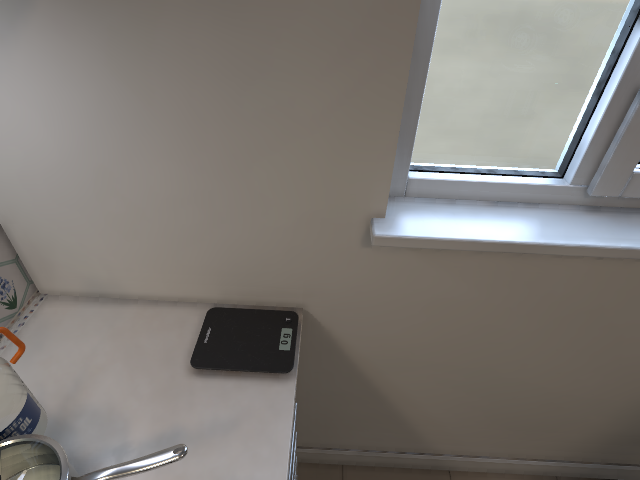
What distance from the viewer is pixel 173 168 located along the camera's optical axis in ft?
2.507

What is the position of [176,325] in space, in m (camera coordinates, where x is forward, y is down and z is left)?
(0.932, 0.201, 0.337)

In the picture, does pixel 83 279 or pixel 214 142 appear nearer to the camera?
pixel 214 142

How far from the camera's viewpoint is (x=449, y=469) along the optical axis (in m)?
1.495

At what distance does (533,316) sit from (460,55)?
1.782 metres

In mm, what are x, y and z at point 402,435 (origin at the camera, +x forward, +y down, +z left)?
(1376, 678, -286)

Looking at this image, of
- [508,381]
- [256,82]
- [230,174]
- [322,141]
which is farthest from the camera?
[508,381]

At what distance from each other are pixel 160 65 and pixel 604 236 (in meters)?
0.888

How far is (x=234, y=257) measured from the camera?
0.899 m

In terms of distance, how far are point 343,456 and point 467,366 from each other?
648 millimetres

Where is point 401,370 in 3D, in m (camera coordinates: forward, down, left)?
(1.142, 0.376, -0.235)

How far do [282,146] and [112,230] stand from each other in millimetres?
433

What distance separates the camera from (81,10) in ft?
1.977

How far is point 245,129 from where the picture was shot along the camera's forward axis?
0.710 metres

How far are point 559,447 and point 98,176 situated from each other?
5.409 ft

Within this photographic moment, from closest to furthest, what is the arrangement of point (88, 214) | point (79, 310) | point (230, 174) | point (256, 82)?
1. point (256, 82)
2. point (230, 174)
3. point (88, 214)
4. point (79, 310)

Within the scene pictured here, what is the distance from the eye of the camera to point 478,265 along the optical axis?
887 millimetres

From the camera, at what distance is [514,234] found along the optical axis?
789 millimetres

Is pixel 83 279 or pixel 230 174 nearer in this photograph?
pixel 230 174

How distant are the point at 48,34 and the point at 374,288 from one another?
0.778 m

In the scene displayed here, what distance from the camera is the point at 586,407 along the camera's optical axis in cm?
122.6

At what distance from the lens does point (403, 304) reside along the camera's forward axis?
3.192ft

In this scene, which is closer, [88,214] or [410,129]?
[410,129]
